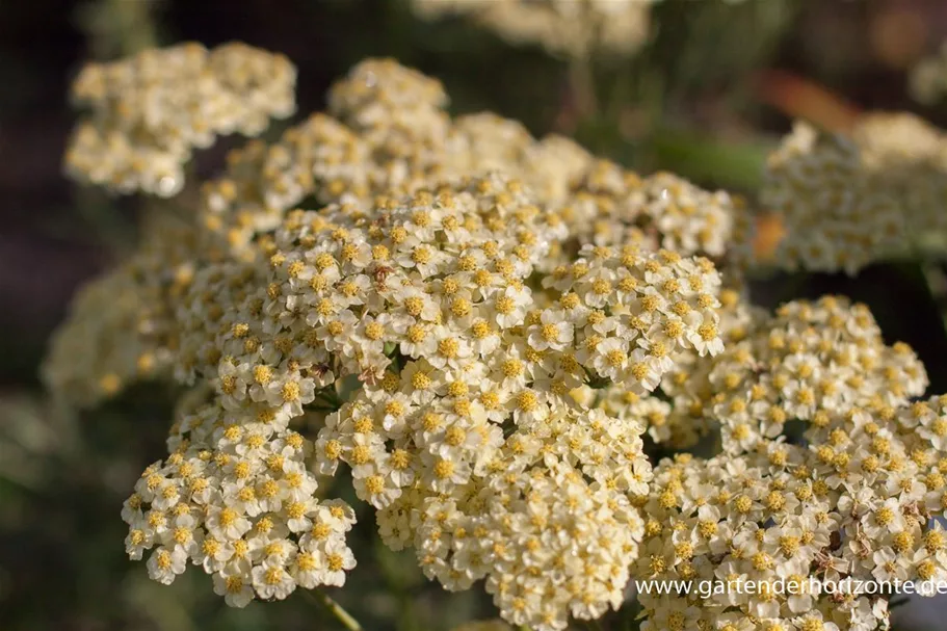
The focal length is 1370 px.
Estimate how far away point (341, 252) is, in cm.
14.7
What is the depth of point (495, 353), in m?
0.144
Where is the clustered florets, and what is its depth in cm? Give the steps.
Pixel: (172, 111)
Edge pixels: (66, 155), (292, 66)
Size in pixels = √((292 - 66)² + (155 - 66)²) = 243 px
Real size ≈ 3.3 cm
Depth = focal length × real size / size in pixels = 1370 × 3.3 / 243 = 18.6 cm
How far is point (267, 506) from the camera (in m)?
0.139
